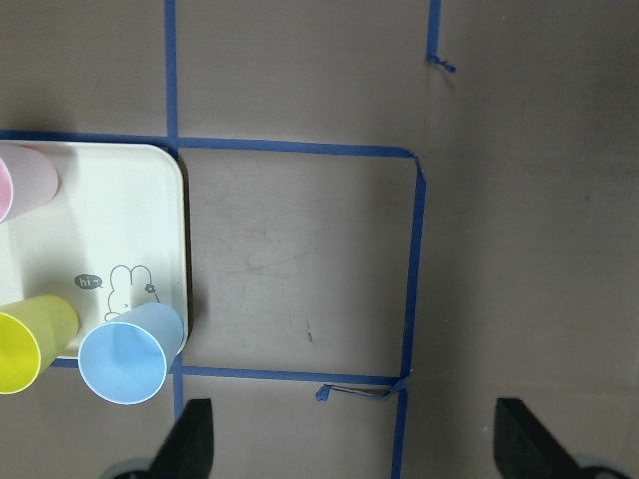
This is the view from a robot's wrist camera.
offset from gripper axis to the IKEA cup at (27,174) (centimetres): 27 to the left; 9 up
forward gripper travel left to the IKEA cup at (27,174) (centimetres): 24
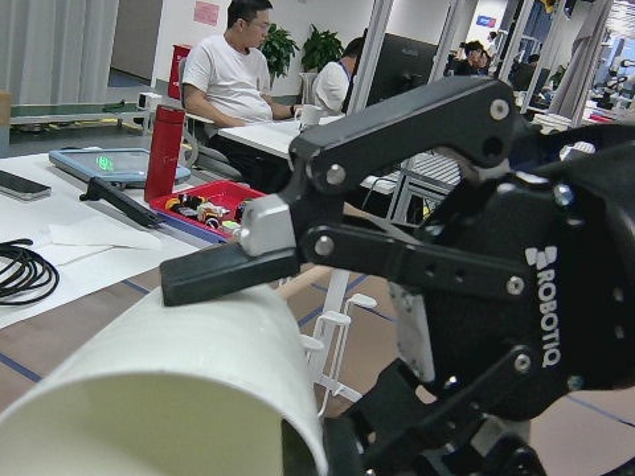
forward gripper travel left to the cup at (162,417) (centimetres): 3
